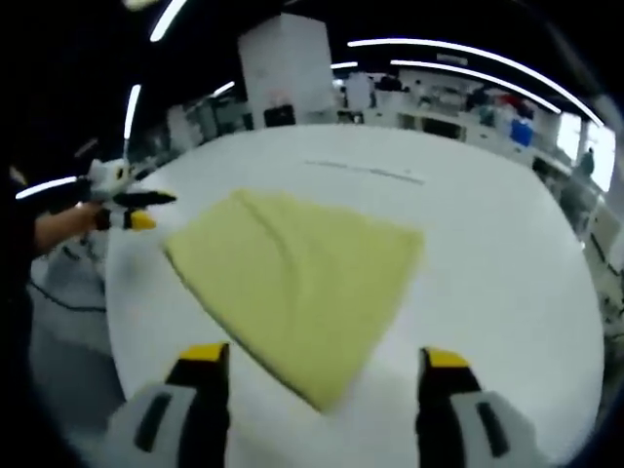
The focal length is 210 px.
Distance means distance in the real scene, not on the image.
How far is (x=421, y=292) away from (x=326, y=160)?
41.9cm

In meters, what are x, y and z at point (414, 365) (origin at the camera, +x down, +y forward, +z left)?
(0.090, 0.132, -0.075)

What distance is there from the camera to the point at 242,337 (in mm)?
168

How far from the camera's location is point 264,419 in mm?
112

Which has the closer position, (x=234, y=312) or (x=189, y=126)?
(x=234, y=312)

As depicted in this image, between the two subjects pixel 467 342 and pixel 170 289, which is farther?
pixel 170 289

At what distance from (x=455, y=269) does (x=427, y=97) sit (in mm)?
5474

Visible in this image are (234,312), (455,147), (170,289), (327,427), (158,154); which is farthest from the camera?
(158,154)

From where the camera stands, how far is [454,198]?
0.991 ft

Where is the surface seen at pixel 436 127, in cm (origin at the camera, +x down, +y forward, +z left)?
(-184.4, 225.4, -172.6)

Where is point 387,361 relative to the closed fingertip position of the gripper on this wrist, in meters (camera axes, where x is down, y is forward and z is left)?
(0.031, 0.011, -0.042)

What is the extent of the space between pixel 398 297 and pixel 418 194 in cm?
22.3

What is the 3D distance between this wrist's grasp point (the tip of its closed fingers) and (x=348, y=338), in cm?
3.6

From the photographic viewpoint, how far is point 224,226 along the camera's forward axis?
0.31 metres

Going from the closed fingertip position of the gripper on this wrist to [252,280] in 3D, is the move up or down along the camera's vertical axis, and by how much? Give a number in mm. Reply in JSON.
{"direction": "up", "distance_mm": 23}

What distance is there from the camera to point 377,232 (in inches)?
9.85

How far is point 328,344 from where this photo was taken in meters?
0.16

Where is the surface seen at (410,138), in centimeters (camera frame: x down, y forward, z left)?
(-43.2, 64.2, -34.9)

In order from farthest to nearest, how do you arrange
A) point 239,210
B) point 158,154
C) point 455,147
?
point 158,154, point 455,147, point 239,210

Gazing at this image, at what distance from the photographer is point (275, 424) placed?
109 mm

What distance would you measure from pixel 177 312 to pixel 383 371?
0.23 meters

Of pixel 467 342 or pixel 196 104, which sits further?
pixel 196 104

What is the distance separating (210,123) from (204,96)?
82.6 cm

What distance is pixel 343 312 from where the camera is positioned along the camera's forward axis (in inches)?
6.96

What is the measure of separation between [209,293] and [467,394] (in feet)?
0.81

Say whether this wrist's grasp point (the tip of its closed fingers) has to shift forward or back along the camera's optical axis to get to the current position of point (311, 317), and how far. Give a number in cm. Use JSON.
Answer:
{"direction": "forward", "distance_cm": 5.0}

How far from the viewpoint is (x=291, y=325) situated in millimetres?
174
